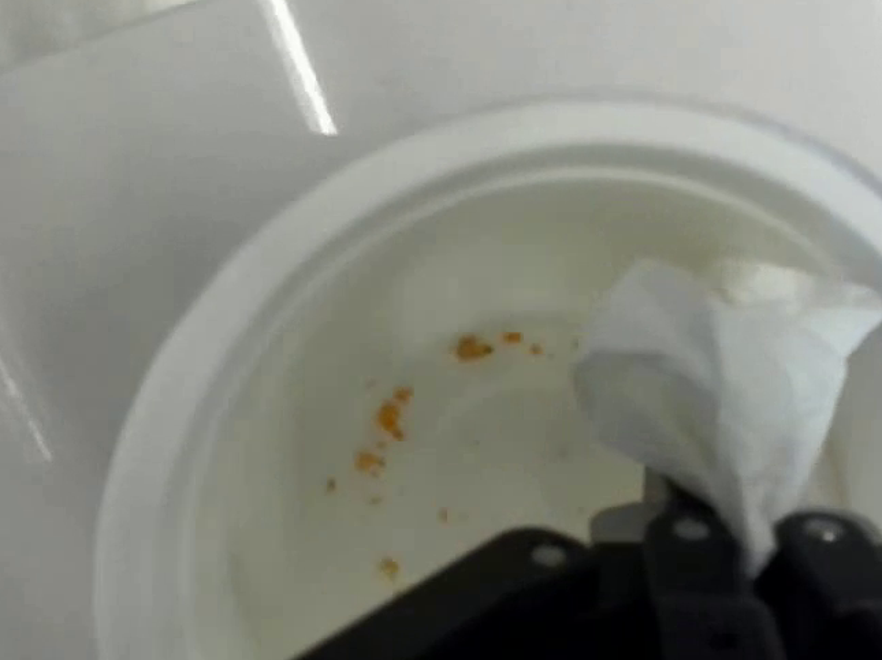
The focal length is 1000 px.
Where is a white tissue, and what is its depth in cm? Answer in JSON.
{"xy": [711, 364], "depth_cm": 14.1}
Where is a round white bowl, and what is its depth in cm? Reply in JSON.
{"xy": [468, 238], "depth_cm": 20.1}
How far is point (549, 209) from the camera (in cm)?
19.9
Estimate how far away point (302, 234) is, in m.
0.18
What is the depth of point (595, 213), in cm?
20.0
